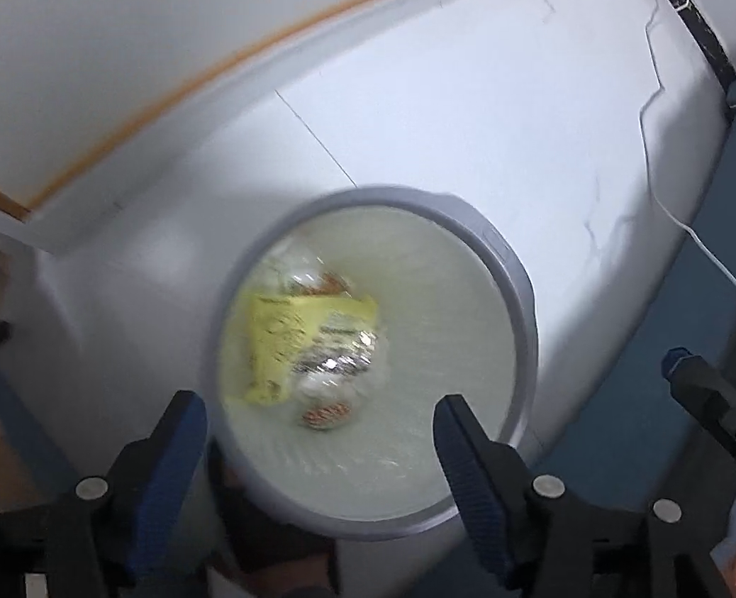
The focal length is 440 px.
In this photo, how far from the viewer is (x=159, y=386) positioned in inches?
15.72

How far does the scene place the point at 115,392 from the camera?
0.384m

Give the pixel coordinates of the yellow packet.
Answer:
(289, 336)

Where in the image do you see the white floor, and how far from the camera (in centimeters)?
[495,123], 52.8 centimeters

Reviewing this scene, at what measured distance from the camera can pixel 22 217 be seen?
0.831ft

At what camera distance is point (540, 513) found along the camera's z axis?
7.0cm

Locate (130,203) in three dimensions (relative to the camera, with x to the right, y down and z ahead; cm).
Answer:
(-24.1, -9.8, 39.2)

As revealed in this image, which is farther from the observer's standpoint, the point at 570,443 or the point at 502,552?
the point at 570,443

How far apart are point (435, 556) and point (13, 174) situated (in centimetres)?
57.5

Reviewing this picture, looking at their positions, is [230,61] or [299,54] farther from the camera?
[299,54]

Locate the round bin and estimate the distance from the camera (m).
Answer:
(520,308), 0.274 m

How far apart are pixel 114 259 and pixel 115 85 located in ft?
0.692

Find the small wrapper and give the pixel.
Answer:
[326,414]

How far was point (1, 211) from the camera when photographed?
8.69 inches

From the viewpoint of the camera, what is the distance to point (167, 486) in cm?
7.8

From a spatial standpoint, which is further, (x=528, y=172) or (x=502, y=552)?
(x=528, y=172)

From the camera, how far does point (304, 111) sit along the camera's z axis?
44.9 cm

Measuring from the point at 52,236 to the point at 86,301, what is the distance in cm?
8.1

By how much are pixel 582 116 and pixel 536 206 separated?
0.206 metres

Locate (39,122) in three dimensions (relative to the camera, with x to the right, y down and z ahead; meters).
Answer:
(-0.195, -0.108, 0.192)

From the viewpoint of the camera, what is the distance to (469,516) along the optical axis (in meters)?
0.085
